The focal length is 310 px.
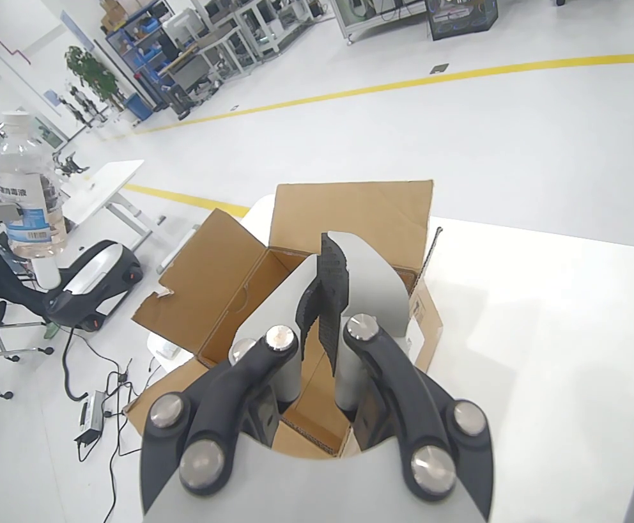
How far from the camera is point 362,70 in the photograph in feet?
9.753

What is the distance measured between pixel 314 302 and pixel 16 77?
683.3 centimetres

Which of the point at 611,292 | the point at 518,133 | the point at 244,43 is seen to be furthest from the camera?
the point at 244,43

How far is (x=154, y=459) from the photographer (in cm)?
6.2

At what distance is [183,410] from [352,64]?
377.8 cm

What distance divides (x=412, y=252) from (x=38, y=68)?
6708 mm

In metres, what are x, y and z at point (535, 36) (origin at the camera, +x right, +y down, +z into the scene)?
(1.592, -1.653, 2.036)

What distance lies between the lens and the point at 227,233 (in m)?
0.563

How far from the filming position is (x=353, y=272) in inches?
3.96

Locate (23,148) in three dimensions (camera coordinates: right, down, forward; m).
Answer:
(-0.347, -0.133, 0.344)

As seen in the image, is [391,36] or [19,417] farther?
[391,36]

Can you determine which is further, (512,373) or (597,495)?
(512,373)

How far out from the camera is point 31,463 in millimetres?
1634

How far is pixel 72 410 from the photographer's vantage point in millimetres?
1769

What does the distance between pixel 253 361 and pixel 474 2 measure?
3.345 metres

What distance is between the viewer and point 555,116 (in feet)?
5.003

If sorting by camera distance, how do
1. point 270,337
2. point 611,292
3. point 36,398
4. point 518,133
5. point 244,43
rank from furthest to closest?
point 244,43 > point 36,398 > point 518,133 > point 611,292 > point 270,337

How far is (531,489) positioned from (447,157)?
66.75 inches

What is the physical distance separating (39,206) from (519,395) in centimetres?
67.9

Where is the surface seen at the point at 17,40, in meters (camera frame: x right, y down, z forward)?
(-4.463, -3.274, 4.117)

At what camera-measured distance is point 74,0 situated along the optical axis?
4289 mm

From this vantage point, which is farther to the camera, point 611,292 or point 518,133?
point 518,133

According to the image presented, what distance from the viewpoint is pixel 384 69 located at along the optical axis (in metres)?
2.761
